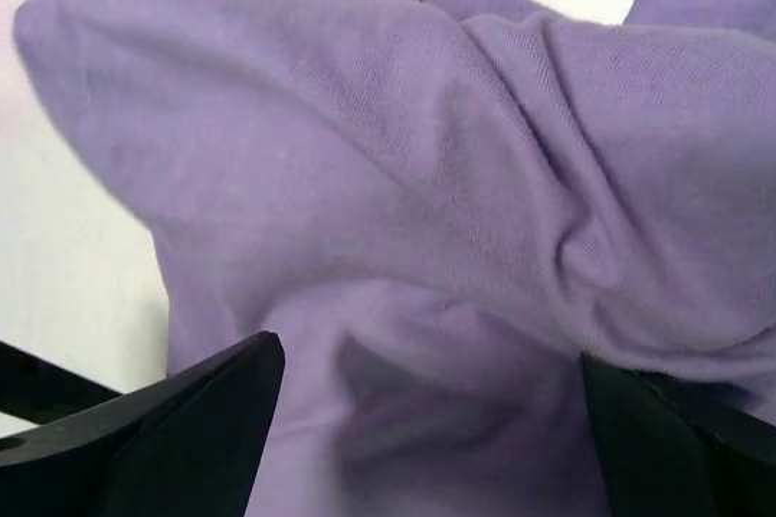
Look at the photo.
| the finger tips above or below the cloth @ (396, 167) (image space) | Below. |
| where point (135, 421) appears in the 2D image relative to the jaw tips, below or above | Below. |
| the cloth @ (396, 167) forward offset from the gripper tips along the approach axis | 17 mm. |
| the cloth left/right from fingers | 7 mm to the left. |
